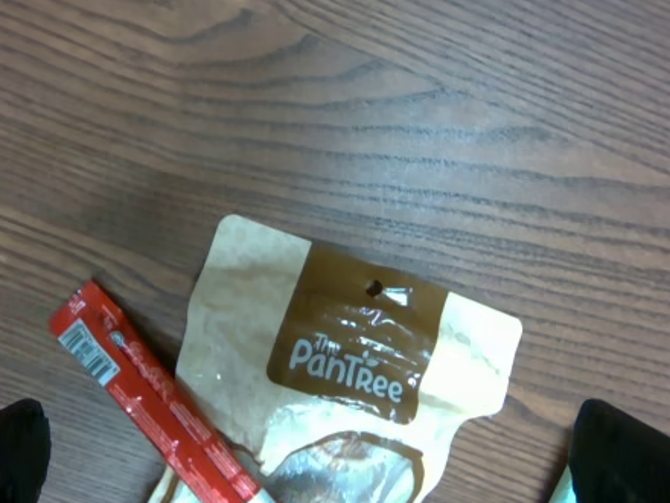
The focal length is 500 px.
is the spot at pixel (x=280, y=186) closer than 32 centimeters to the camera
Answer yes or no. Yes.
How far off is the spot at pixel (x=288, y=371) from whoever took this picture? 22 centimeters.
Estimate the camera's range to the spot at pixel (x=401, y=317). 23 centimeters.
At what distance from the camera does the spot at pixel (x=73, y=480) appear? 24 centimeters.
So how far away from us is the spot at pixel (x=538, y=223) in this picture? 24 centimeters.
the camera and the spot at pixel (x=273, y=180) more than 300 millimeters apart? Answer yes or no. No.
